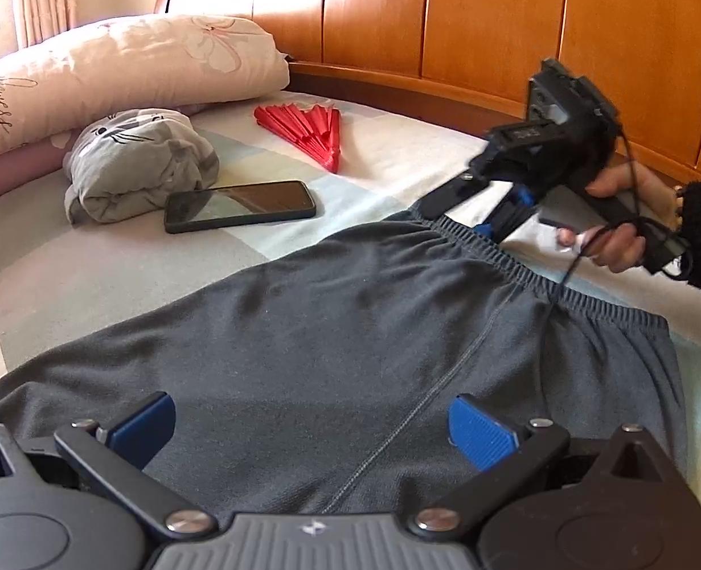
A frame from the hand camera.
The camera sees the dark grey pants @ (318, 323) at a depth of 0.296 m.
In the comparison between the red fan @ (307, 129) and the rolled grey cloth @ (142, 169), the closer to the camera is the rolled grey cloth.
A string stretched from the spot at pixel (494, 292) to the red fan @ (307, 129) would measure 0.415 m.
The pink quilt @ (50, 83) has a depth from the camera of 0.481 m.
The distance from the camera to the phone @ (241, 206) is 0.433 m.
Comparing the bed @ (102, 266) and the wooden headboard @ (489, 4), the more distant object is the wooden headboard.
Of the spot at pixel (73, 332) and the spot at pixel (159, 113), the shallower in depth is the spot at pixel (73, 332).
